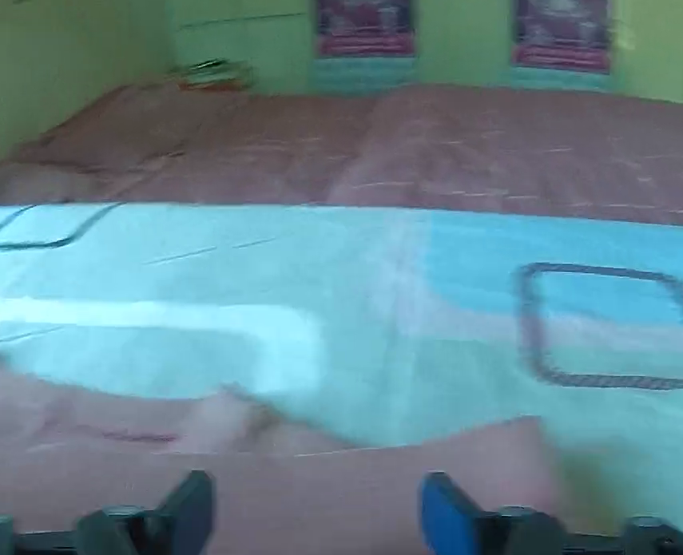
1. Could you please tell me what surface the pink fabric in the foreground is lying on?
It is lying on a light blue patterned cloth.
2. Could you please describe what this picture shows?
A slightly blurry view past two dark gripper fingers shows a light blue patterned cloth with dull pink fabric in front of it and behind it, and a green wall with two posters in the background.
3. Depth to the spot at 458,378, please. [metres] No need to be exact.
About 0.3 m.
4. For this image, determine the depth of the point @ 440,148. [metres] No need to be exact.
About 1.2 m.
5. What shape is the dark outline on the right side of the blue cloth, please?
A rounded rectangle
6. Depth estimate for the spot at 25,177, please. [metres] No need to be exact.
About 1.2 m.
7. Give the range difference of the spot at 633,48 relative to the spot at 201,409. [metres] No need to be exact.
About 1.7 m.
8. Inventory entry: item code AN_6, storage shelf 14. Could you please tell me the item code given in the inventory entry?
The item code in the entry is AN_6.
